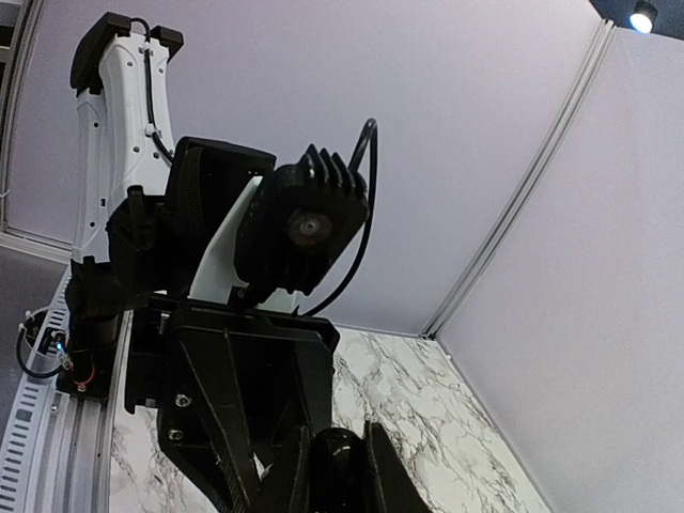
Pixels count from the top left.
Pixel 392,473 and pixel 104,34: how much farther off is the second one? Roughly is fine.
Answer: About 20 cm.
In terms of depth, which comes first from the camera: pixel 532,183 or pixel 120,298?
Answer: Pixel 120,298, by the look of it.
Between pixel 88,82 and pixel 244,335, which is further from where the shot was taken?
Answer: I'd go with pixel 88,82.
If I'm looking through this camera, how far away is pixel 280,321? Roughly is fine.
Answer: I'd say 17 cm.
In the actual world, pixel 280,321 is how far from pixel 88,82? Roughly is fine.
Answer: approx 34 cm
